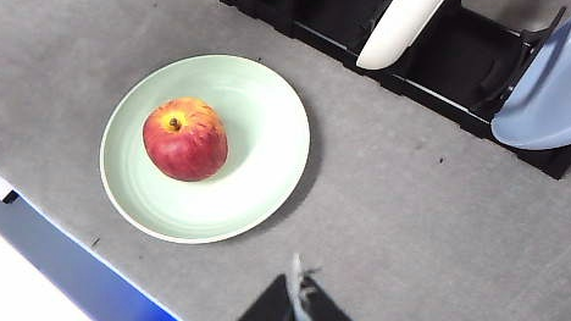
**To keep a napkin apart from the apple, which side of the photo, right or left, should it be placed on?**
right

**If someone assumed the plate seen at x=250, y=155 was exactly as large as the apple, would they overestimate or underestimate the size of the plate seen at x=250, y=155?**
underestimate

**To slide the apple to the horizontal centre of the photo, which way should it move, right or left?**
right

**Which would use up less space in a suitcase: the plate seen at x=250, y=155 or the apple?**
the apple

